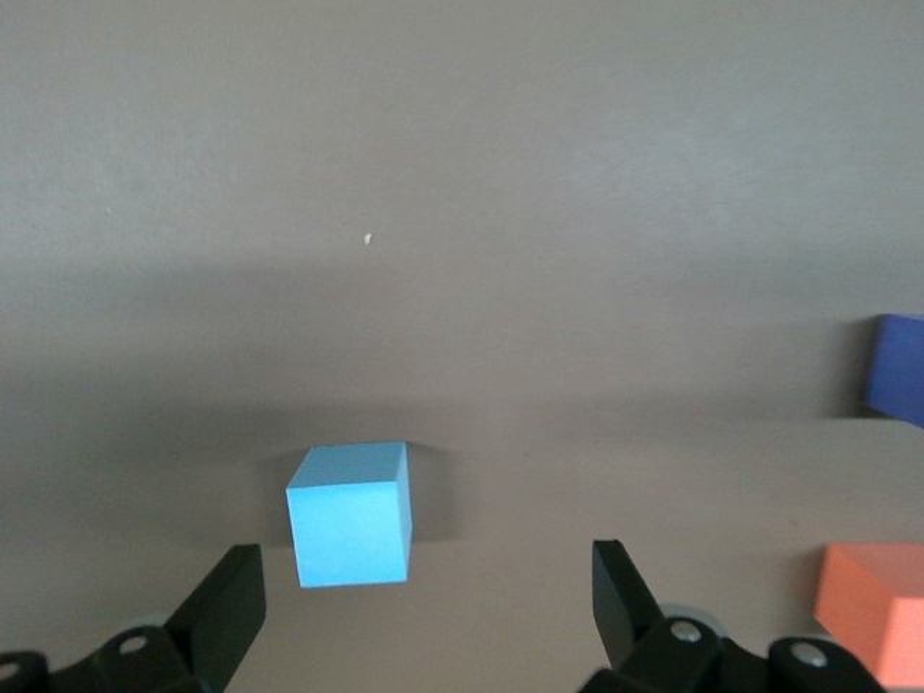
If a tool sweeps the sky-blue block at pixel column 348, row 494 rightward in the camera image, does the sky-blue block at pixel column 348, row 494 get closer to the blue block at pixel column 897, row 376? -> yes
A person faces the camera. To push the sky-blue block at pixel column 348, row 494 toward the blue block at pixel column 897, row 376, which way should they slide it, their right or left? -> left
